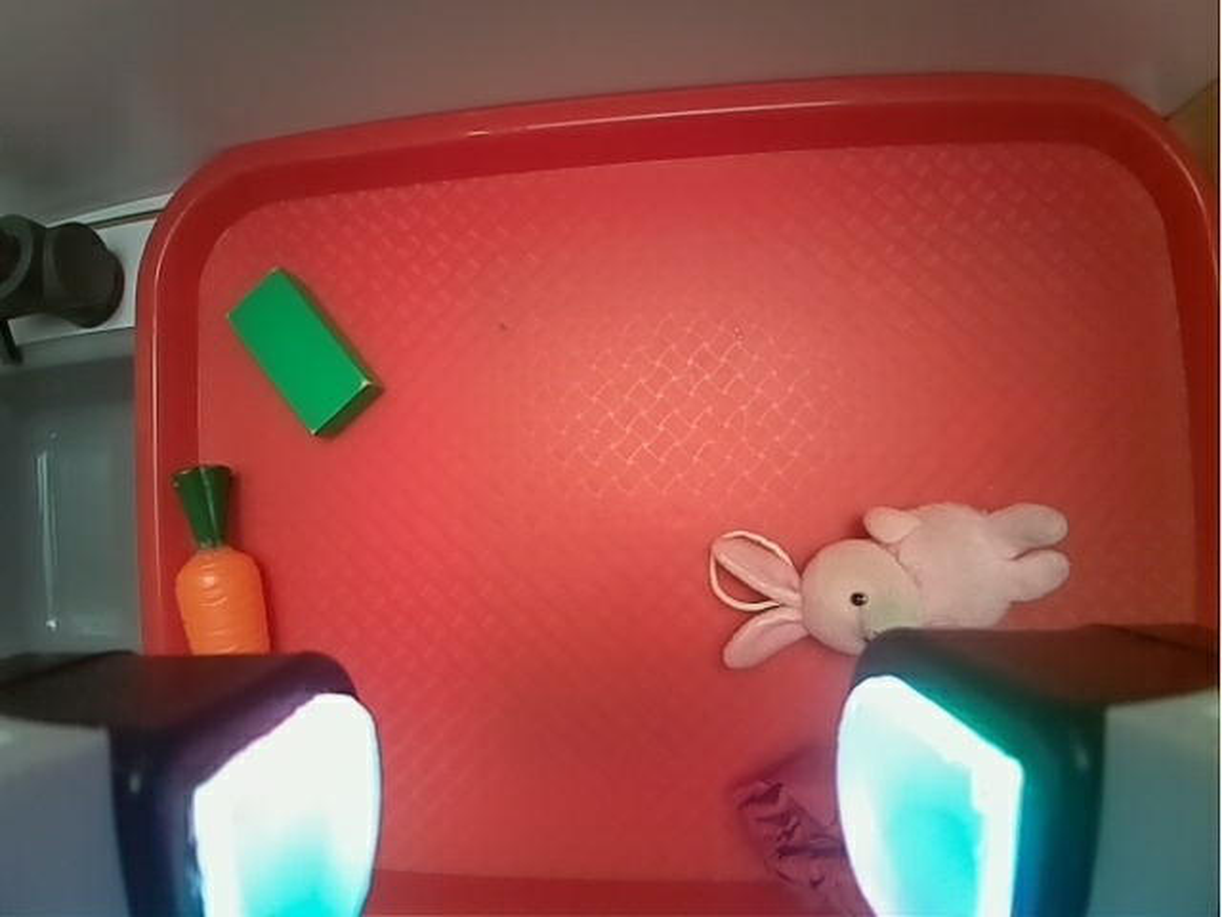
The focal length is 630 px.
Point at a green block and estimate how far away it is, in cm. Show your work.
Position in the image: (281, 325)
Edges: (269, 379), (336, 328)
Size in the image = sqrt((336 - 269)**2 + (379 - 328)**2) = 84 px
Physical size ~ 3.7 cm
Depth = focal length * physical size / size in the image = 630 * 3.7 / 84 = 27.8 cm
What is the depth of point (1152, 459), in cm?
23.7
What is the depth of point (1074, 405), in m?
0.241
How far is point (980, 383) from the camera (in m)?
0.245
